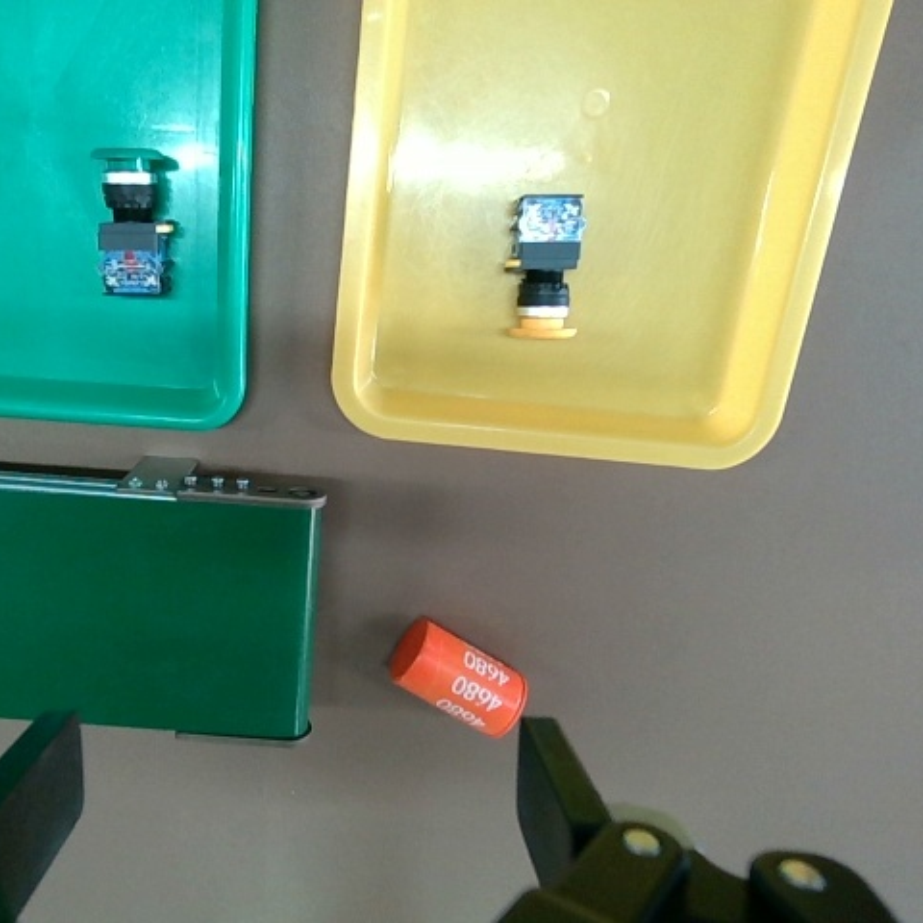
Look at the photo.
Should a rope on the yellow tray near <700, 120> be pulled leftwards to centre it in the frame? yes
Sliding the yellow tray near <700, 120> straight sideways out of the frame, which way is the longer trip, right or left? left
